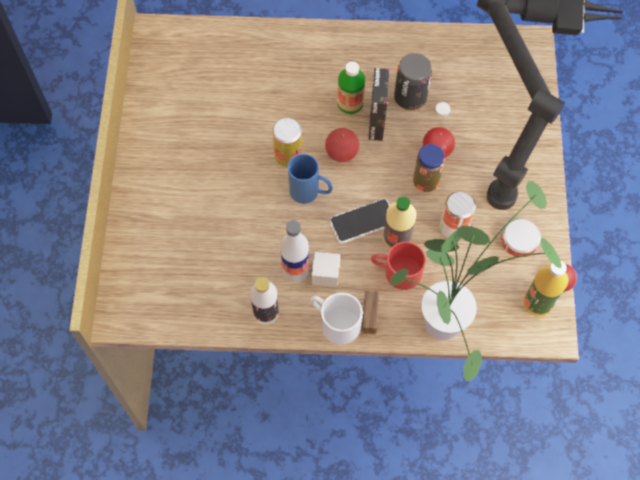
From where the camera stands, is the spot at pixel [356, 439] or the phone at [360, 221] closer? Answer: phone at [360, 221]
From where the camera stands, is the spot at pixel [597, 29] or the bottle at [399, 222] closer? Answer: bottle at [399, 222]
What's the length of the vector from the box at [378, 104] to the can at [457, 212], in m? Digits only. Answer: 0.31
